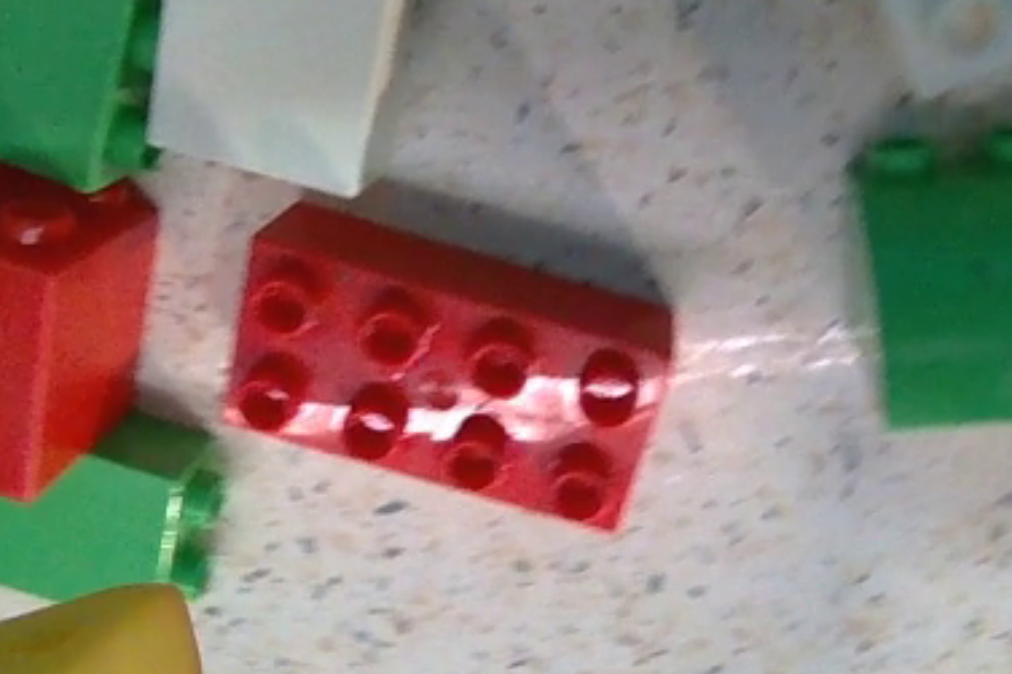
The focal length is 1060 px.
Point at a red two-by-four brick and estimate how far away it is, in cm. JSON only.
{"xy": [468, 371], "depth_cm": 15.0}
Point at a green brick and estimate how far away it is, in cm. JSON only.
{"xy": [9, 38], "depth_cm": 14.8}
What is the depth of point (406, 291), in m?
0.152
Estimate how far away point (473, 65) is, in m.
0.159
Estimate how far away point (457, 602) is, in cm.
18.9
